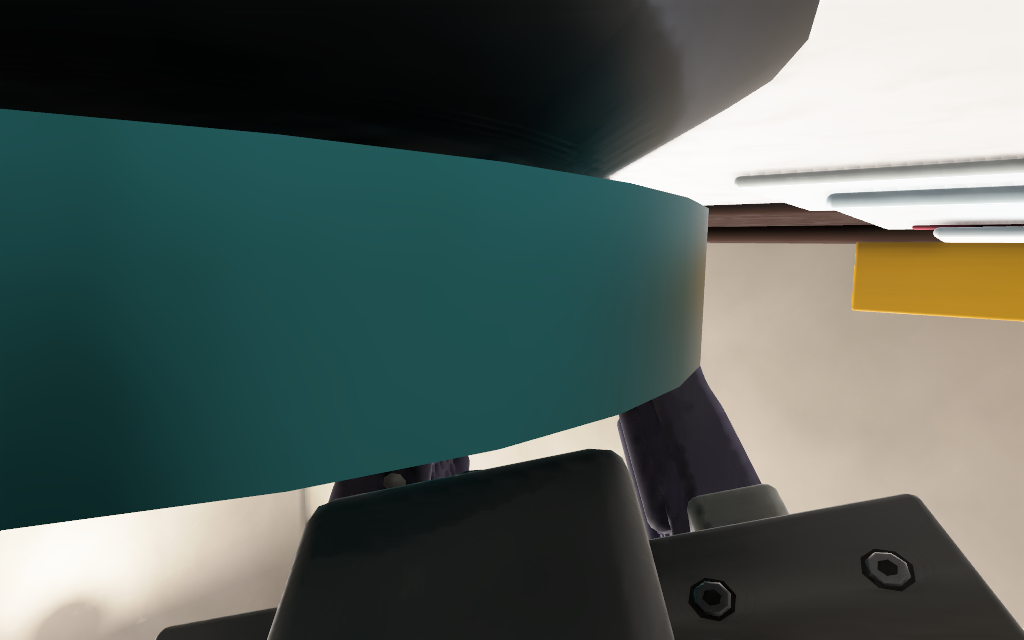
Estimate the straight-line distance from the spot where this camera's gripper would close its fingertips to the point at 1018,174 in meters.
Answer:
0.35

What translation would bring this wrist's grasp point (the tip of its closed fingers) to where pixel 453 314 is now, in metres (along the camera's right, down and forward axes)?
(-0.007, -0.006, -0.123)

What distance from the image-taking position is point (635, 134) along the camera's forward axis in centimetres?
7.2

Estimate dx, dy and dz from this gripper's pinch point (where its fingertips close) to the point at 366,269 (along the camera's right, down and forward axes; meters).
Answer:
(-0.012, -0.008, -0.126)

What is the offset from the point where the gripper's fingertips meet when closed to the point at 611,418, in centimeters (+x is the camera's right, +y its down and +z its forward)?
(29.1, 28.6, 160.8)

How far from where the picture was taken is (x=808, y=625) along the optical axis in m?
0.06

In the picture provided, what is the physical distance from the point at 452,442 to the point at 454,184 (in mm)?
15

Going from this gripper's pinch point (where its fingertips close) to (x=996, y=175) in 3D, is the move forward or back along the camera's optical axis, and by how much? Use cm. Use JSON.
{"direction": "forward", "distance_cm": 18.7}

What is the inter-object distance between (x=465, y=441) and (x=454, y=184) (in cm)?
1.6

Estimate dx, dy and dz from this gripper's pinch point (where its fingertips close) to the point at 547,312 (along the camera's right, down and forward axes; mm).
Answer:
(-1, -6, -118)

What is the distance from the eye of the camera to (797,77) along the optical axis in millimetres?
200

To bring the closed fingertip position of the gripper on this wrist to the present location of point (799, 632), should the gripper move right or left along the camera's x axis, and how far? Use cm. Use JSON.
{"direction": "right", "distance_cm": 2.4}

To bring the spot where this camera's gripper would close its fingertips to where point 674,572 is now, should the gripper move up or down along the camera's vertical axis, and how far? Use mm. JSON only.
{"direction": "down", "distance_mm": 23}

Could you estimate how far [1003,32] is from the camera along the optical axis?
0.516ft

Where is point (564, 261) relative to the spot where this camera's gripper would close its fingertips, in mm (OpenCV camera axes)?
(0, -9, -117)

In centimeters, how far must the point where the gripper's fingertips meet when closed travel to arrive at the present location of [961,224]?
64.3

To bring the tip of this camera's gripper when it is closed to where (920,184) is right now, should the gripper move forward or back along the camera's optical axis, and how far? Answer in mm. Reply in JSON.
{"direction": "forward", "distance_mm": 233}

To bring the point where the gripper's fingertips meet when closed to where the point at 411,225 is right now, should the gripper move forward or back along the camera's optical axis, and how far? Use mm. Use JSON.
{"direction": "back", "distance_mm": 125}

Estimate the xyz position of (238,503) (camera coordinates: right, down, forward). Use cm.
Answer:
(-117.1, 78.6, 255.5)

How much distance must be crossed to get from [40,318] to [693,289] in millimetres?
53
